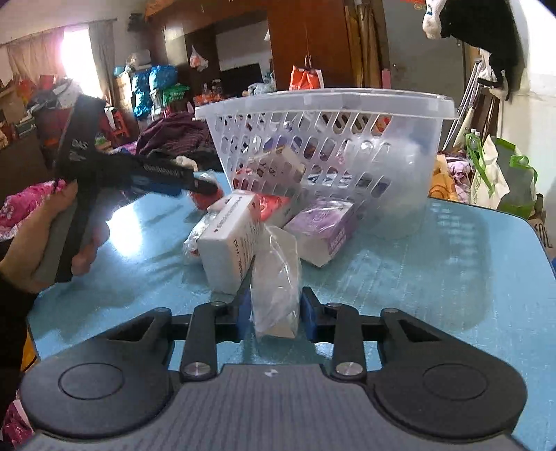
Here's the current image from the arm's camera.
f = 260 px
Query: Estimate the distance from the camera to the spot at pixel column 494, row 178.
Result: ~0.495 m.
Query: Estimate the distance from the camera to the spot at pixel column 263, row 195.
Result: ~0.278 m.
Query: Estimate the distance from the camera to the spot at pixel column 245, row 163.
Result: ~0.287 m.
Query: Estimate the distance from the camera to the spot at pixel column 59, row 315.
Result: ~0.181 m.
